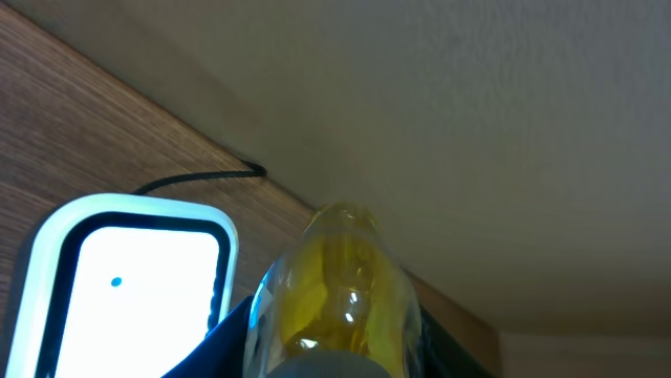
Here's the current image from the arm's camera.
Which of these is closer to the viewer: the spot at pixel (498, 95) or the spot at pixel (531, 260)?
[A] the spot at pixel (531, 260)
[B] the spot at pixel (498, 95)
B
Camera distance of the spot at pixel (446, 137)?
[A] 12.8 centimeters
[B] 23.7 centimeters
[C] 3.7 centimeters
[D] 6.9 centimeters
B
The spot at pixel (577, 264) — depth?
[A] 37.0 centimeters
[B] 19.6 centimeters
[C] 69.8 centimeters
A
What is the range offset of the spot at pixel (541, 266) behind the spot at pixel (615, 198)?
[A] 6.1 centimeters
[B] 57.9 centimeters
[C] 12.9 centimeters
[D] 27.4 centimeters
C
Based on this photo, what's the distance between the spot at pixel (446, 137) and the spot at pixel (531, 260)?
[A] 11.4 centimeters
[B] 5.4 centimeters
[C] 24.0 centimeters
C
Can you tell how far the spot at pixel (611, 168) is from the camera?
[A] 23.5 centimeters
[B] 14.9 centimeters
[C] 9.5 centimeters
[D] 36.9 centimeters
A
